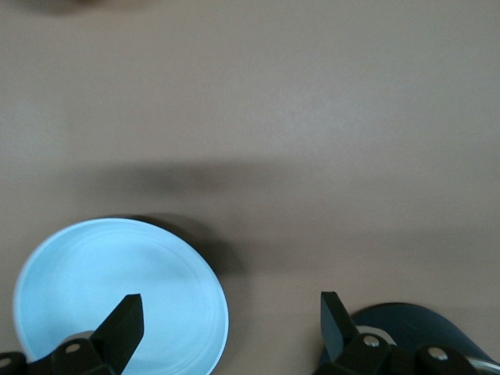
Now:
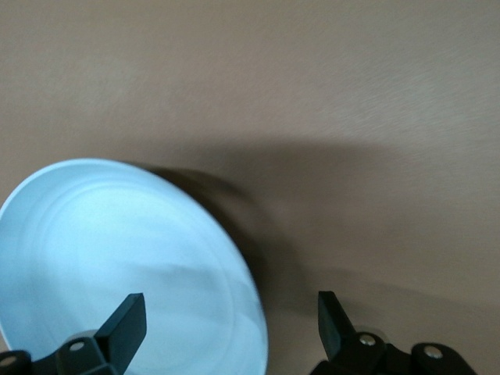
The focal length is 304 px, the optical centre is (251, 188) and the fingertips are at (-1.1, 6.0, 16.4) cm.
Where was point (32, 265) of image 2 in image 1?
[48, 303]
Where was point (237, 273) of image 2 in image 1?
[197, 263]
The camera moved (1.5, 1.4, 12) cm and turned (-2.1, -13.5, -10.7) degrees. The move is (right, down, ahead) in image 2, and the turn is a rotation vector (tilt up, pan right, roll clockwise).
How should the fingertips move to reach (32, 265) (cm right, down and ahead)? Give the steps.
Match in image 1: (48, 303)
Lens distortion: small
Without the rotation = (48, 303) rotated by (2.1, 13.5, 10.7) degrees = (126, 249)
Parallax in x = 126 - 32 = 94 px
Pixels from centre = 126 - 251 = -125 px
Depth = (focal length × move right - pixels from centre × move ahead) / parallax = (304 × 1.5 - (-125) × 12) / 94 = (456 - (-1500)) / 94 = 1956 / 94 = 20.8 cm
Right of the camera ≈ -15.2 cm
Down from the camera ≈ 5.3 cm
From the fingertips = (right, down, depth) - fingertips = (-15.2, 5.3, 20.8) - (-1.1, 6.0, 16.4) = (-14.1, -0.7, 4.4) cm
Would closing now pinch that exact spot? no
